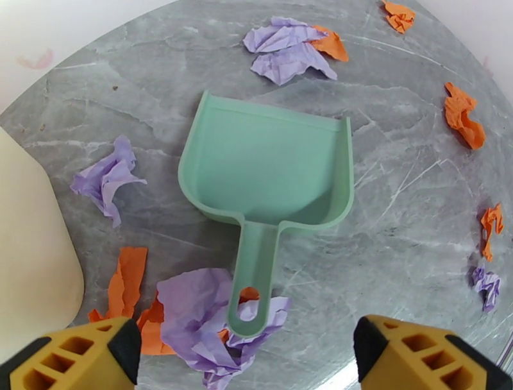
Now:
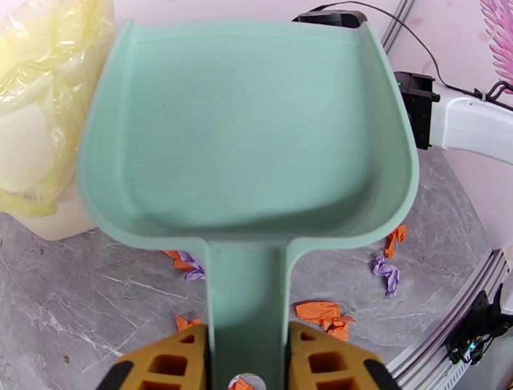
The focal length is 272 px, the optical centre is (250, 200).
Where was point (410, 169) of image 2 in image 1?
moved
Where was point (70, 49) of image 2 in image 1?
out of view
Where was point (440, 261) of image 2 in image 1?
out of view
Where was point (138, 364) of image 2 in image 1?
on the gripper
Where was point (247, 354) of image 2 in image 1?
moved
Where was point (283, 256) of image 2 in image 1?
moved
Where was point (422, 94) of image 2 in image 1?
moved
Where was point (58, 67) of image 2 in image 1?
out of view
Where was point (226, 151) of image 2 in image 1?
out of view
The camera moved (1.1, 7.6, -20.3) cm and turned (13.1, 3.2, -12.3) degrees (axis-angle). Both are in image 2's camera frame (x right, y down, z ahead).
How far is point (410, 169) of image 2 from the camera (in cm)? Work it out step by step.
Match in image 1: it moved, so can't triangulate
Depth: about 8.7 cm
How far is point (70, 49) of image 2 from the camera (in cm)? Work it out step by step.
Match in image 1: out of view, so can't triangulate
Depth: about 13.1 cm
